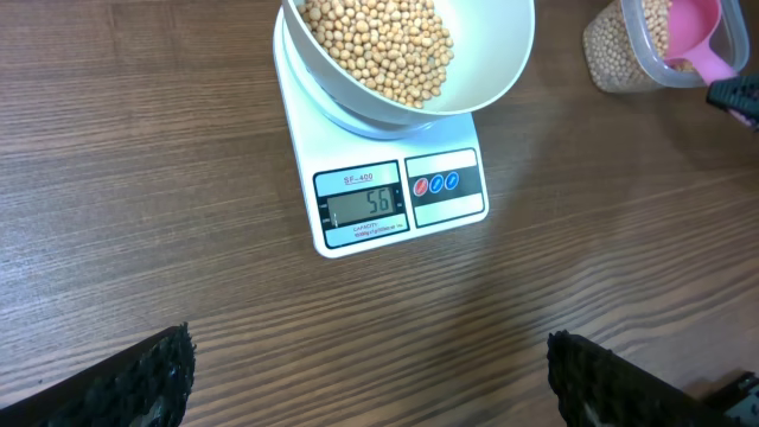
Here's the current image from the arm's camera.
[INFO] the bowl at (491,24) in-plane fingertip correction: 81 mm to the right, then 74 mm up
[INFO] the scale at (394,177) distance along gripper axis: 205 mm
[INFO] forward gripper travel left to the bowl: 240 mm
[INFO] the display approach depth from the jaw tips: 187 mm
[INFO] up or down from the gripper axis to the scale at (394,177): down
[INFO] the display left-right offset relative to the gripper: 13 mm to the left
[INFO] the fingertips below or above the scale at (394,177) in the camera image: below
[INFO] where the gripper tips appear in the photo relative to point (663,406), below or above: above
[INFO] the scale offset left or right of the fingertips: 11 mm to the right
